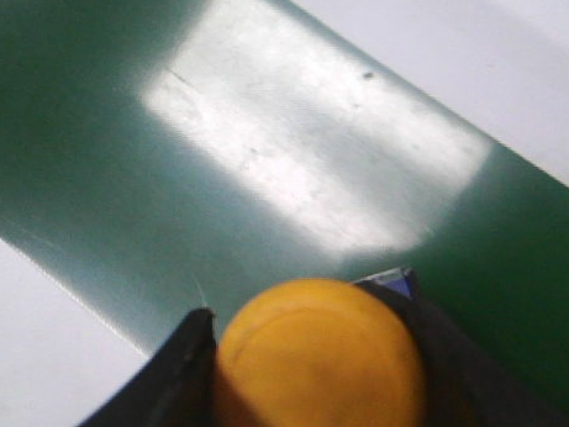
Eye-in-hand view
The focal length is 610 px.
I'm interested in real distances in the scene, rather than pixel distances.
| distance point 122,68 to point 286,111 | 7 cm. |
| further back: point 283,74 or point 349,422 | Point 283,74. |
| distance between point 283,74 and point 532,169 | 10 cm. |
